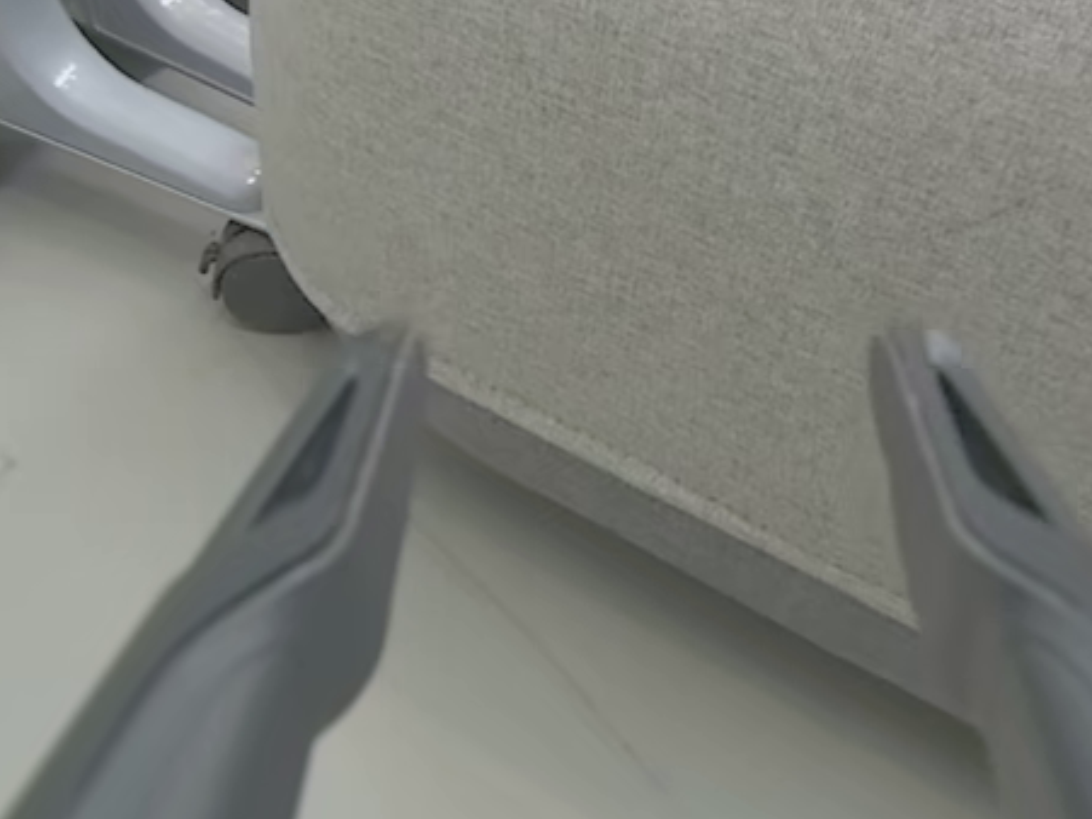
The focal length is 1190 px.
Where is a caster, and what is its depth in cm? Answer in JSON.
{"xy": [265, 313], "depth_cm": 54.9}
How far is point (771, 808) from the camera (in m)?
0.425
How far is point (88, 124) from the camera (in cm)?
53.8
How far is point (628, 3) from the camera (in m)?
0.281
